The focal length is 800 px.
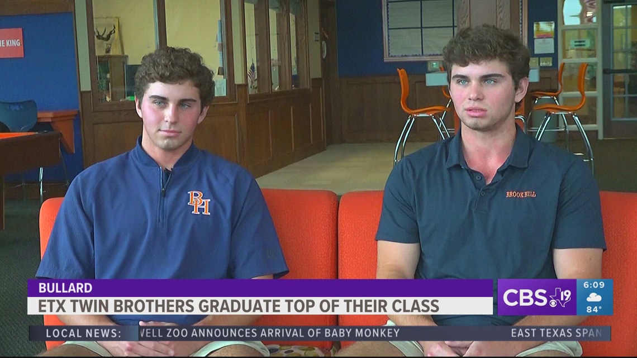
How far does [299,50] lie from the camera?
10.5 meters

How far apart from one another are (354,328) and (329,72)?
11312mm

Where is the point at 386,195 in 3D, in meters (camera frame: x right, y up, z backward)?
(0.17, -0.04, -2.05)

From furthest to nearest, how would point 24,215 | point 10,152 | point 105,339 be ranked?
point 24,215 > point 10,152 > point 105,339

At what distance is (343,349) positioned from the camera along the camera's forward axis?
190 centimetres

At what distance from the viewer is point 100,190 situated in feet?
6.79

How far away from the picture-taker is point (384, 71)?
489 inches

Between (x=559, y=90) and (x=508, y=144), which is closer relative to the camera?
(x=508, y=144)

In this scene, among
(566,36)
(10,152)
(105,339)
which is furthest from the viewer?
(566,36)

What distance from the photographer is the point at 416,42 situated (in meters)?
12.3

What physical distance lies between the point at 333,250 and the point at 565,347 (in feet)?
2.23

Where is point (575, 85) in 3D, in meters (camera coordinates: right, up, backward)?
(3.66, 1.33, -11.42)

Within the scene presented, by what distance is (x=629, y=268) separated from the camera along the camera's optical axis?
205 centimetres

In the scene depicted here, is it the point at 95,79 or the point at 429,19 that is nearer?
the point at 95,79

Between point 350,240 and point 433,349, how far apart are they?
49cm

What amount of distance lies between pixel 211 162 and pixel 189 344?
0.51 meters

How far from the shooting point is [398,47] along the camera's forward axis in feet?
40.5

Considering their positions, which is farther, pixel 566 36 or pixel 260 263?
pixel 566 36

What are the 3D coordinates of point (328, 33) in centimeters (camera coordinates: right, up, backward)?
(16, 225, -1234)

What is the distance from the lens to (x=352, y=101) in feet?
41.2

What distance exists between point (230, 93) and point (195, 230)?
6.25 m

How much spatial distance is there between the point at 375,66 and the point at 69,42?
5.77 meters

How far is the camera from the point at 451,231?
6.38 ft
